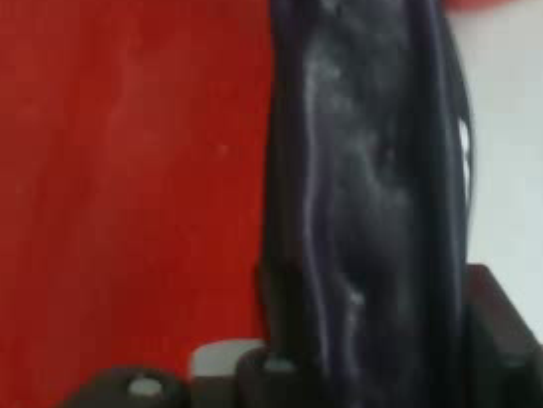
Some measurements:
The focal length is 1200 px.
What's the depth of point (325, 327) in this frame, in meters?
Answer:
0.162m, roughly.
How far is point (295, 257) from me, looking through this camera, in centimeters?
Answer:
I'd estimate 16.5cm.
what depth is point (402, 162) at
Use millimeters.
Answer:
168mm, roughly.
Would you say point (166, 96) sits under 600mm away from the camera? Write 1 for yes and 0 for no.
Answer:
1
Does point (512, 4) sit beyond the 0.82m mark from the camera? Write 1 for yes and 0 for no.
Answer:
0
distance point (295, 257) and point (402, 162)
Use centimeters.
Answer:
Approximately 2.0cm.
